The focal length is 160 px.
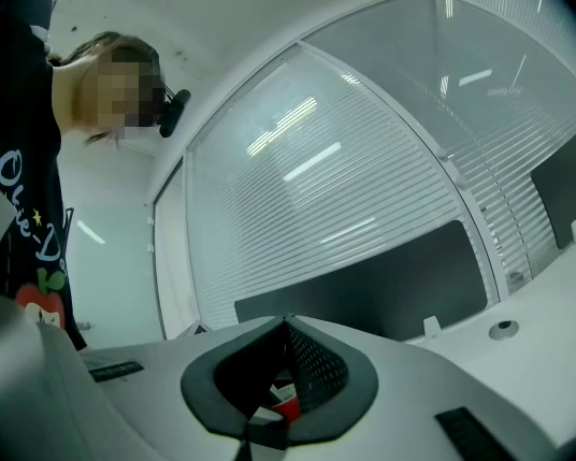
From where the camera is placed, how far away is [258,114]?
0.785 metres

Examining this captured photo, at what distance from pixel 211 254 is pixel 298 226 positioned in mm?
520

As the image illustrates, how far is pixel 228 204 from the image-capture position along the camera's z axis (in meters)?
0.781

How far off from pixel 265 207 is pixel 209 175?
56.1 cm

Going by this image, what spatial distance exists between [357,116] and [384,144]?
0.522 ft

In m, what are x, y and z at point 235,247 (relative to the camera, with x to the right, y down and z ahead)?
(-0.234, 0.077, 0.705)

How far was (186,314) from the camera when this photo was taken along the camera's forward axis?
97.6cm

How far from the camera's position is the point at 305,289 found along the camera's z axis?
0.462 m

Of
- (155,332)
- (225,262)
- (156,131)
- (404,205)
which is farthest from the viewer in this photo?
(156,131)

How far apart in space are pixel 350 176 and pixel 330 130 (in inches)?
8.41

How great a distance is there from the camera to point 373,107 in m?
0.460

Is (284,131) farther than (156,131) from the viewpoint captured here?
No

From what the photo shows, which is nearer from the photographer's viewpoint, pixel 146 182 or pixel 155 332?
pixel 155 332

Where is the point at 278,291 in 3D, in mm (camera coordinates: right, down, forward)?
(-30, 200, 510)

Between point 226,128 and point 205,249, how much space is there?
79.3cm

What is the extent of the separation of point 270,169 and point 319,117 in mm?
294

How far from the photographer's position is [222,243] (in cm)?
76.0

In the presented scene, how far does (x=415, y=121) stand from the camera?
0.370 metres

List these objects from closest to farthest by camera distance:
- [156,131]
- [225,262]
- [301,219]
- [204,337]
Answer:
1. [204,337]
2. [301,219]
3. [225,262]
4. [156,131]

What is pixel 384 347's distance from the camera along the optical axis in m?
0.057

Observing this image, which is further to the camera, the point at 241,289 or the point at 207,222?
the point at 207,222

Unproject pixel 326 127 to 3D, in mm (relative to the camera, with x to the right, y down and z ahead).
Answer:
(146, -394, 555)

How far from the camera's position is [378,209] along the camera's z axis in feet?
1.406
